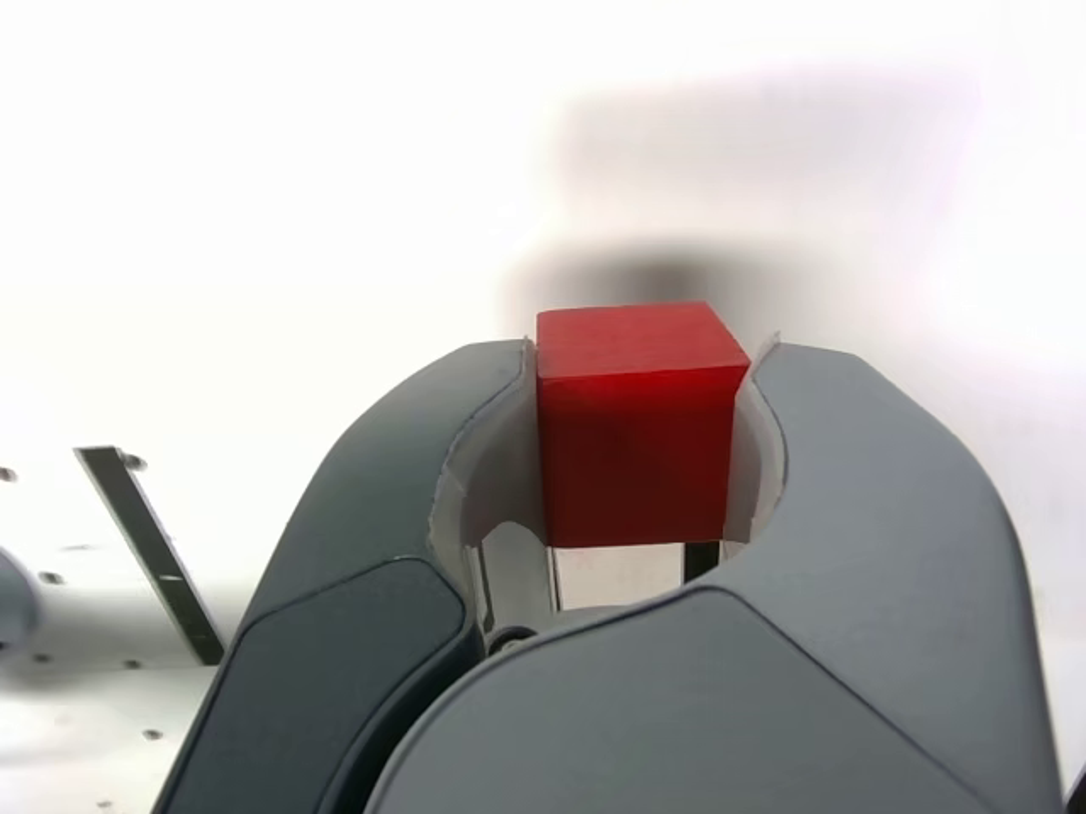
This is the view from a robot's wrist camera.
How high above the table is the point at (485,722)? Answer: It's 20.5 centimeters up.
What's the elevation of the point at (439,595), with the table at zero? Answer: It's 18.8 centimeters up.
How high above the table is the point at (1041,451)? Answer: It's 0.0 centimeters up.
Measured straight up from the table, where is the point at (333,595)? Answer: Its height is 18.7 centimeters.
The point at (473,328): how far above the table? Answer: Its height is 0.0 centimeters.
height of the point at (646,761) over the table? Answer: It's 20.9 centimeters up.
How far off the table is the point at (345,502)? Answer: It's 17.3 centimeters up.
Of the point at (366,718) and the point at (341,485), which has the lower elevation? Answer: It's the point at (341,485).
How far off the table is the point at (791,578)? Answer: It's 19.2 centimeters up.
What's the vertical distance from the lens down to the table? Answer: The camera is at 23.8 centimeters.
